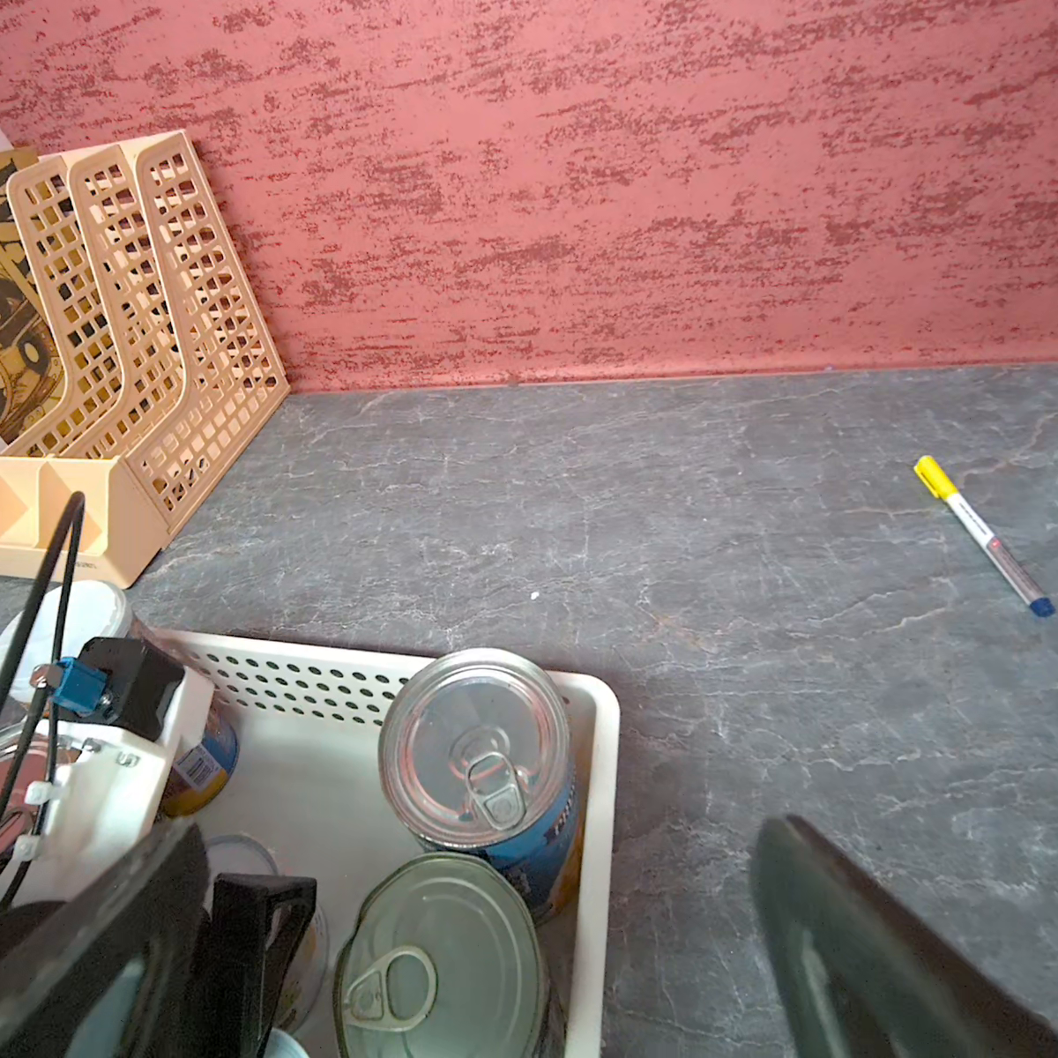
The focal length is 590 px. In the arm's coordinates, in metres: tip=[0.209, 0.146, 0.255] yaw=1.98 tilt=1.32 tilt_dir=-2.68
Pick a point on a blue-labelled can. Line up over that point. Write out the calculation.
Blue-labelled can: at (476, 751)
Spot straight below the gripper: below the image
Offset right in the image ≈ -0.026 m
Offset up in the image ≈ 0.094 m
Image right, in the arm's axes = (cos(yaw), sin(yaw)) = (cos(1.98), sin(1.98)) = (-0.398, 0.917)
Image up, in the arm's axes = (-sin(yaw), cos(yaw)) = (-0.917, -0.398)
Move = offset right · image right + offset up · image up = -0.026 · (-0.398, 0.917) + 0.094 · (-0.917, -0.398) = (-0.076, -0.061) m
Goal = tip + move = (0.209, 0.146) + (-0.076, -0.061) = (0.133, 0.085) m
Length of the move = √((-0.076)² + (-0.061)²) = 0.097 m
Lined up already (within 0.02 m)? 0.097 ≥ 0.02, so no
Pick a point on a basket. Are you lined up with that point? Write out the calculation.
Basket: at (306, 699)
Spot straight below the gripper: below the image
Offset right in the image ≈ -0.149 m
Offset up in the image ≈ 0.176 m
Image right, in the arm's axes = (cos(yaw), sin(yaw)) = (cos(1.98), sin(1.98)) = (-0.398, 0.917)
Image up, in the arm's axes = (-sin(yaw), cos(yaw)) = (-0.917, -0.398)
Move = offset right · image right + offset up · image up = -0.149 · (-0.398, 0.917) + 0.176 · (-0.917, -0.398) = (-0.102, -0.207) m
Goal = tip + move = (0.209, 0.146) + (-0.102, -0.207) = (0.107, -0.061) m
Length of the move = √((-0.102)² + (-0.207)²) = 0.231 m
Lined up (within 0.02 m)? 0.231 ≥ 0.02, so no
